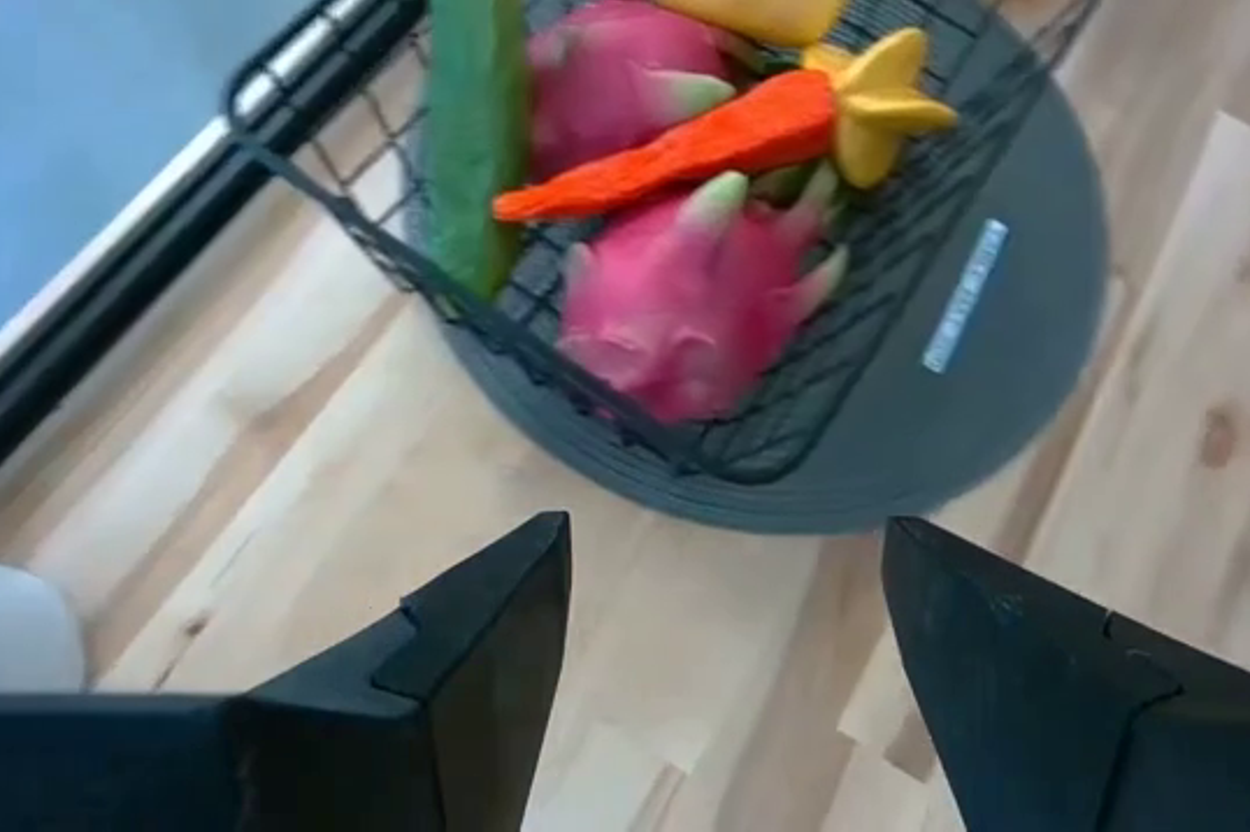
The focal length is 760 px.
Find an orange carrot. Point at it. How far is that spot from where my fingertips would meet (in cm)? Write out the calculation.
Where the fingertips would meet: at (744, 552), depth: about 11.0 cm
Orange carrot: at (765, 133), depth: about 30.6 cm
Ahead = object depth - fingertip depth = 30.6 - 11.0 = 19.6 cm
Right of the fingertips: about 2.7 cm
Down from the fingertips: about -13.6 cm
Straight-line distance = sqrt(ahead^2 + right^2 + down^2) = sqrt(19.6^2 + 2.7^2 + (-13.6)^2) = 24.0 cm
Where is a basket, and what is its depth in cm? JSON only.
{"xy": [356, 38], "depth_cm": 38.9}
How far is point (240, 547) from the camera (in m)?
0.32
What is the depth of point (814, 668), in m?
0.33
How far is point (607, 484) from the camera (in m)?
0.34
